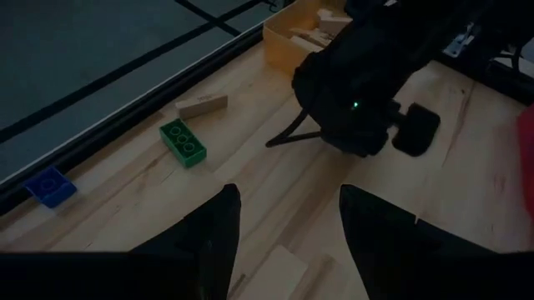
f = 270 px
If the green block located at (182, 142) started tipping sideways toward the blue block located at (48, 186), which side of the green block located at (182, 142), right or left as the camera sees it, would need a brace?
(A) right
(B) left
B
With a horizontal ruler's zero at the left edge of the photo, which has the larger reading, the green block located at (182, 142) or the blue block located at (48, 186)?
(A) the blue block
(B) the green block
B
